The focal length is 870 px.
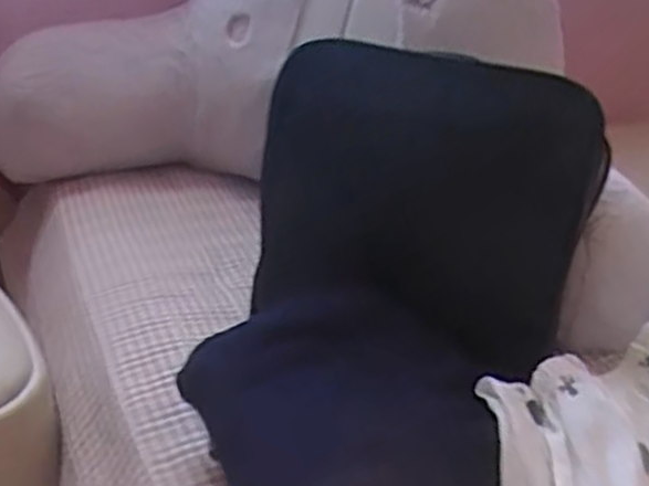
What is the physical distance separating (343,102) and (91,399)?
34.6cm

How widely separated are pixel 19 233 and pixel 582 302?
0.872m

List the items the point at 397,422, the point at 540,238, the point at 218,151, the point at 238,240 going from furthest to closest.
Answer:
the point at 218,151 > the point at 238,240 > the point at 540,238 > the point at 397,422

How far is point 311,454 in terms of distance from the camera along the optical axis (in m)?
0.601

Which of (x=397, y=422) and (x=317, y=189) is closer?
(x=397, y=422)

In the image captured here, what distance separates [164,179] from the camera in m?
1.242

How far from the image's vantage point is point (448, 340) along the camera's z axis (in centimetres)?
68.0

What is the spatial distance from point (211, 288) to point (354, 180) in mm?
234

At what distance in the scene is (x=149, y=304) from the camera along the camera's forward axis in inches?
34.17

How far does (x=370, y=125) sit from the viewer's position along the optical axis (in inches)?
29.02

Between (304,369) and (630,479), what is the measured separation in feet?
0.741

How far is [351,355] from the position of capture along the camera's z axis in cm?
63.5

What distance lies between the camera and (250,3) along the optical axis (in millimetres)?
1059

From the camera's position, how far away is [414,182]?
28.83 inches

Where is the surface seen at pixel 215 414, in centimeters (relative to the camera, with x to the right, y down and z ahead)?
(-7.7, 12.1, 60.4)

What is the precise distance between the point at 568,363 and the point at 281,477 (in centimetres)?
21.9

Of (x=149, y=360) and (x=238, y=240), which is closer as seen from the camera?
(x=149, y=360)

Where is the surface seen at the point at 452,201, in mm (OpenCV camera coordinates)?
(107, -35, 729)

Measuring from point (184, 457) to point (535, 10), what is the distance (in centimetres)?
59.1

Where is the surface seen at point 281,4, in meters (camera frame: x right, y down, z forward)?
(-0.050, -0.278, 1.007)

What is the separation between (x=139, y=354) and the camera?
0.781m

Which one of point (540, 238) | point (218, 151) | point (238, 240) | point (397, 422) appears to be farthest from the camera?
point (218, 151)
